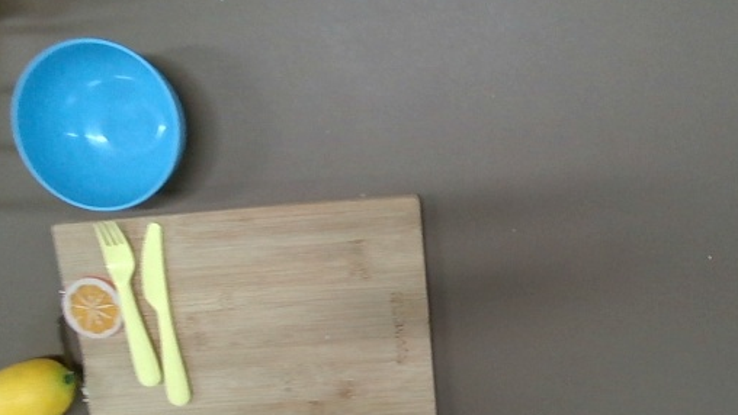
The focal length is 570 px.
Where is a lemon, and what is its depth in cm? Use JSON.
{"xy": [23, 396], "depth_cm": 49.5}
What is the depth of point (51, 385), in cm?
50.6
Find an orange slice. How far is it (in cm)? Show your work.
Position in the image: (89, 302)
Endpoints: (92, 277), (92, 337)
Size in the image = 337 − 277 = 60 px
Real size ≈ 5.6 cm
Depth = focal length × real size ÷ size in the image = 570 × 5.6 ÷ 60 = 53.2 cm
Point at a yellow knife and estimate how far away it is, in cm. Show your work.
Position in the image: (153, 251)
Endpoints: (146, 228), (177, 404)
Size in the image = √((177 − 146)² + (404 − 228)²) = 179 px
Real size ≈ 16.8 cm
Depth = focal length × real size ÷ size in the image = 570 × 16.8 ÷ 179 = 53.5 cm
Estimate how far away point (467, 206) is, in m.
0.495
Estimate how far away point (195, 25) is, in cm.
47.7
